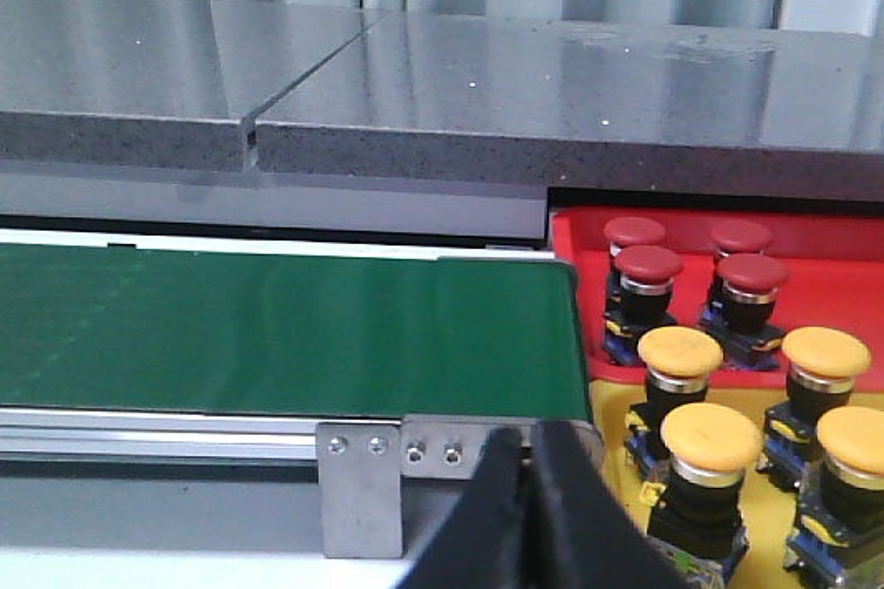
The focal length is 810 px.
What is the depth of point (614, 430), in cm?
41.5
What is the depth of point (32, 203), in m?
0.640
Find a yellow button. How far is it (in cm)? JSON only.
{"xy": [714, 437], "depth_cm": 31.1}
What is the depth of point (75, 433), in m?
0.322
